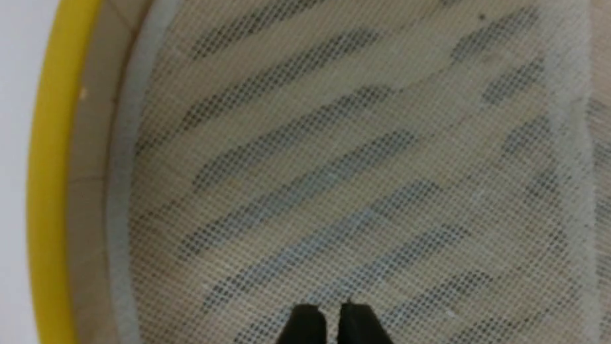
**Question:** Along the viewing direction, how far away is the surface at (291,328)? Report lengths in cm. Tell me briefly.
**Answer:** Along the camera's viewing axis, the surface at (291,328) is 10.2cm out.

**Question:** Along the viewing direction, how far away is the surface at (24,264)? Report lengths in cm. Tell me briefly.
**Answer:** Along the camera's viewing axis, the surface at (24,264) is 15.5cm out.

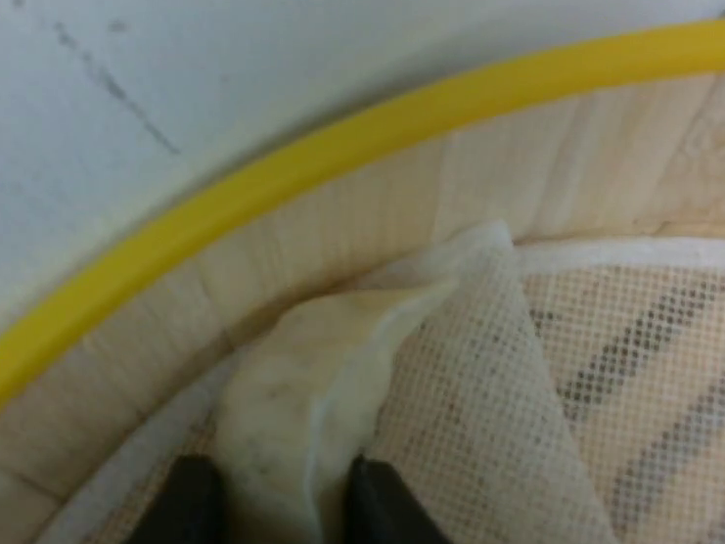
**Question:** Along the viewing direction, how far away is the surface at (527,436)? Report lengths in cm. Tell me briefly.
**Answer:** Along the camera's viewing axis, the surface at (527,436) is 13.6cm out.

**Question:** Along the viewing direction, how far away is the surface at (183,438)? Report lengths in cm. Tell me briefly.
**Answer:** Along the camera's viewing axis, the surface at (183,438) is 13.2cm out.

